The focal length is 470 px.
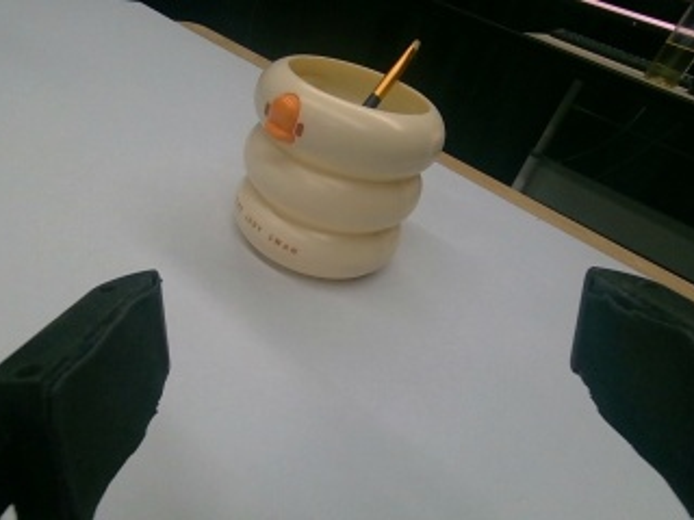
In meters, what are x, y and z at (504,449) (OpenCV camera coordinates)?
(0.070, 0.085, 0.213)

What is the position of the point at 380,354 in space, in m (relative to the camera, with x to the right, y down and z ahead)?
(0.017, 0.047, 0.237)

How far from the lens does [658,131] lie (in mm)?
1505

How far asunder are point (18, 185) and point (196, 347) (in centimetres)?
14.8

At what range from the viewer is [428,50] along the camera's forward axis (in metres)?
1.596

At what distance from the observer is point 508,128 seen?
1654 millimetres

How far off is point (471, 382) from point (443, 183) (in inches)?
9.65

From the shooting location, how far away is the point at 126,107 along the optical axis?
1.206 ft

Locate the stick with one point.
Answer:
(393, 72)

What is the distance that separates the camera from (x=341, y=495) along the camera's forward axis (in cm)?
17.1

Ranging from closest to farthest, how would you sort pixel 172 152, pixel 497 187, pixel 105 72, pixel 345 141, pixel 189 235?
pixel 345 141 → pixel 189 235 → pixel 172 152 → pixel 105 72 → pixel 497 187

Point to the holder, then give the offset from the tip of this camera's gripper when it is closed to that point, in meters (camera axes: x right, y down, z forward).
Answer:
(337, 167), offset (-0.009, -0.050, 0.111)

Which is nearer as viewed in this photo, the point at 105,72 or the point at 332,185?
the point at 332,185

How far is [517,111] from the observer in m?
1.615

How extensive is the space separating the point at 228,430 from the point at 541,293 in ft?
0.801

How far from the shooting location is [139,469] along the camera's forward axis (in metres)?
0.155

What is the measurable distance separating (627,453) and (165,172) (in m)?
0.310

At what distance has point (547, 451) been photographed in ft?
0.720
